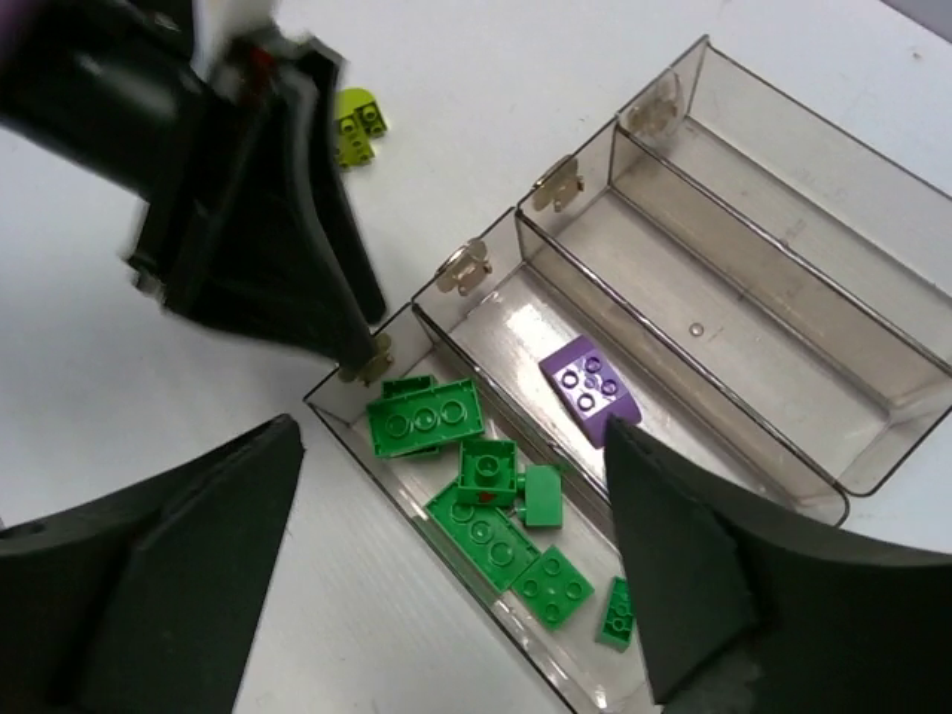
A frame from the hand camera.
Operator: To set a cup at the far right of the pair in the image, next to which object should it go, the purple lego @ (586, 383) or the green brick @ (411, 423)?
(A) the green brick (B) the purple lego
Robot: B
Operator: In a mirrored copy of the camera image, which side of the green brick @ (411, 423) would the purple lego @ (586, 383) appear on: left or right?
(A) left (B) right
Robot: A
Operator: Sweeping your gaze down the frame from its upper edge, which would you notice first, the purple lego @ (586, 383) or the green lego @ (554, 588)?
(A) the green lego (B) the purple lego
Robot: B
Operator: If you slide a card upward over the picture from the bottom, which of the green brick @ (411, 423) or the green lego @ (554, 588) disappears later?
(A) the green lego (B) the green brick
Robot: B
